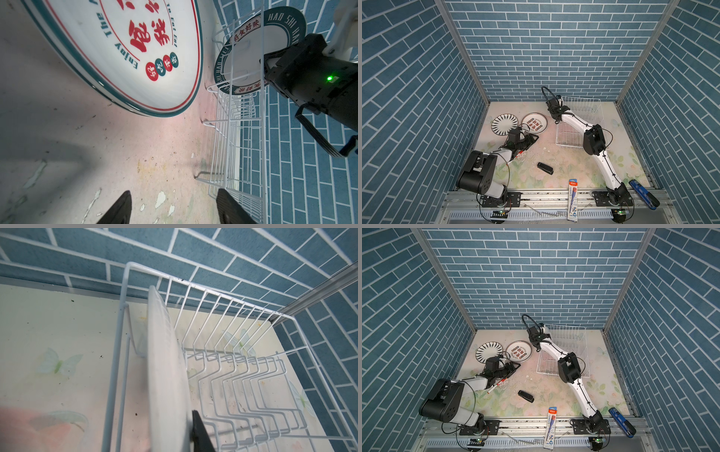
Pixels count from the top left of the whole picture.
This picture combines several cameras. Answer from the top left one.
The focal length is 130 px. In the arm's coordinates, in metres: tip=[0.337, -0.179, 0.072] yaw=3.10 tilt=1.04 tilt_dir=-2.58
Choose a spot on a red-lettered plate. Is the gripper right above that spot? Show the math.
Red-lettered plate: pixel (136, 49)
Spot straight below the gripper: (123, 177)
Offset right in the picture ≈ -0.003 m
Offset up in the picture ≈ 0.119 m
Picture right, in the arm's axes = (cos(yaw), sin(yaw)) = (cos(3.10), sin(3.10)) = (-0.999, 0.042)
Picture up, in the arm's axes = (-sin(yaw), cos(yaw)) = (-0.042, -0.999)
Move = offset right × picture right + offset up × picture up = -0.003 × (-0.999, 0.042) + 0.119 × (-0.042, -0.999) = (-0.002, -0.119) m
New position = tip + move = (0.337, -0.179) + (-0.002, -0.119) = (0.335, -0.298) m
Length of the move = √((-0.002)² + (-0.119)²) = 0.119 m
Lined up (within 0.02 m)? 0.119 ≥ 0.02, so no
